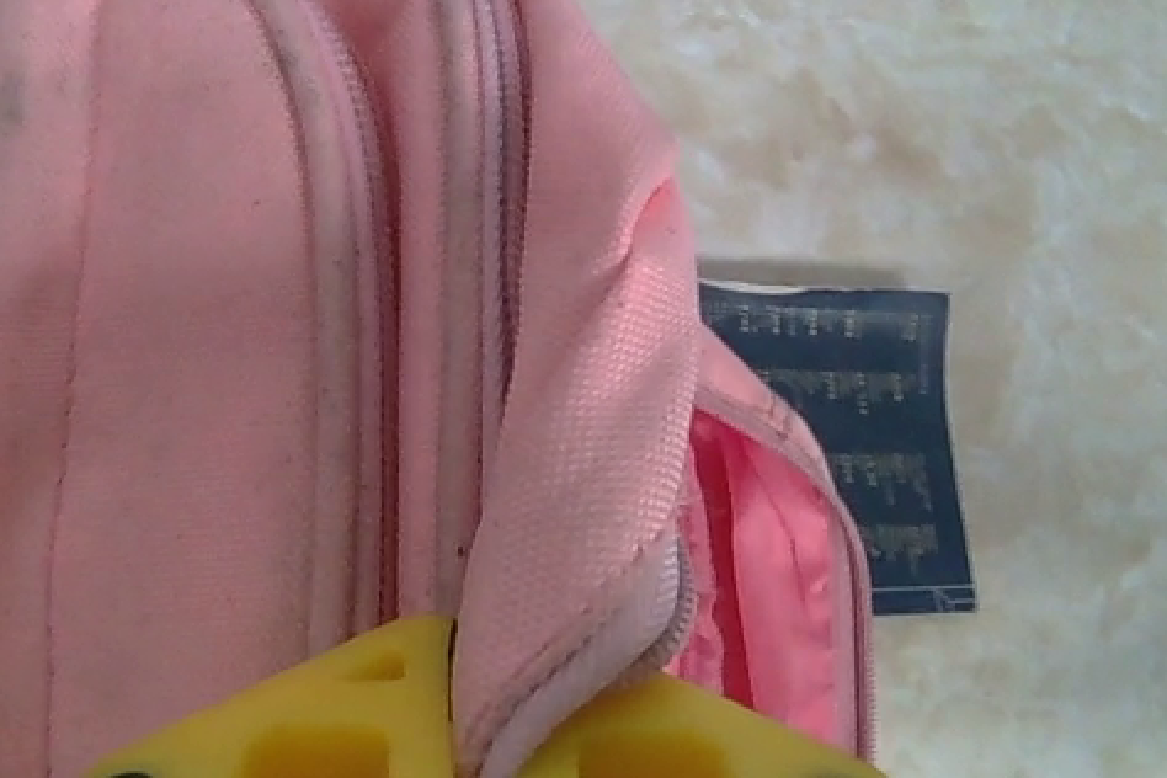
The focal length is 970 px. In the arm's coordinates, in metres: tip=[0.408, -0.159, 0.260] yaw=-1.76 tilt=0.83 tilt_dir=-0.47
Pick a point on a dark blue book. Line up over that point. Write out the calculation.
Dark blue book: pixel (855, 358)
Spot straight below the gripper: (484, 676)
Offset right in the picture ≈ 0.223 m
Offset up in the picture ≈ 0.117 m
Picture right, in the arm's axes = (cos(yaw), sin(yaw)) = (cos(-1.76), sin(-1.76)) = (-0.188, -0.982)
Picture up, in the arm's axes = (-sin(yaw), cos(yaw)) = (0.982, -0.188)
Move = offset right * picture right + offset up * picture up = 0.223 * (-0.188, -0.982) + 0.117 * (0.982, -0.188) = (0.073, -0.241) m
Target = tip + move = (0.408, -0.159) + (0.073, -0.241) = (0.481, -0.400) m
Distance to move = sqrt(0.073^2 + (-0.241)^2) = 0.252 m
Lined up to begin with (within 0.02 m)? 0.252 >= 0.02, so no
